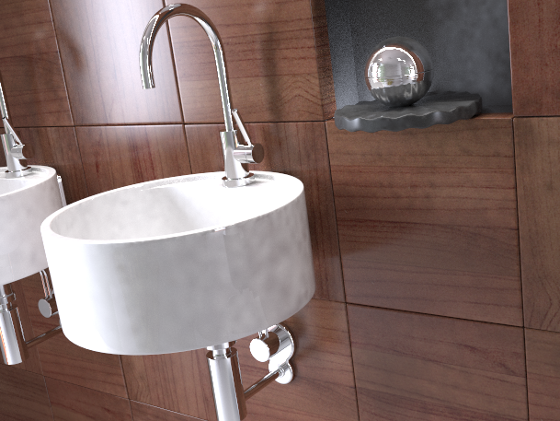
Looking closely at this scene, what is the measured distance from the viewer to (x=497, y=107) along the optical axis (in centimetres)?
125

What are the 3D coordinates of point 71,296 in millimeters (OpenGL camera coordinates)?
(-302, -124, -1177)

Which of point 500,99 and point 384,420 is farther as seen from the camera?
point 384,420

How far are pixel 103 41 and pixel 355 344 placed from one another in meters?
0.75

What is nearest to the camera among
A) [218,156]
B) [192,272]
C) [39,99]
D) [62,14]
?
[192,272]

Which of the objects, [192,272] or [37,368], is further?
[37,368]

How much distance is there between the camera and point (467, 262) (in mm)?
1244

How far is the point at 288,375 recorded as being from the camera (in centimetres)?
153

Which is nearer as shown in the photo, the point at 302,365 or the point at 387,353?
the point at 387,353

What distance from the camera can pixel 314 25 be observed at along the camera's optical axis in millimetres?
1297

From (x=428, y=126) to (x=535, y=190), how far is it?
0.18 m

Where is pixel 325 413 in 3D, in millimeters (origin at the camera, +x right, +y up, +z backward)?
(84, -377, -1511)

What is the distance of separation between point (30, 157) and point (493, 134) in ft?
3.38

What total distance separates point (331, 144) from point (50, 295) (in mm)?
863

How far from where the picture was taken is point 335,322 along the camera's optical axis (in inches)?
56.5

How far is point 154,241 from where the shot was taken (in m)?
1.09

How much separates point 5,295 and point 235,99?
2.35 ft

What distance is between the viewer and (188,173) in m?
1.55

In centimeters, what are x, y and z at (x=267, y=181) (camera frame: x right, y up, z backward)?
(-2, 5, -140)

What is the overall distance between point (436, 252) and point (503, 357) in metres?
0.19

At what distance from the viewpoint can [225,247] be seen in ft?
3.66

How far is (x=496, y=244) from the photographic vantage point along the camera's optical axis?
47.5 inches

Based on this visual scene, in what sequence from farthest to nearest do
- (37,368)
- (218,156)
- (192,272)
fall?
(37,368)
(218,156)
(192,272)
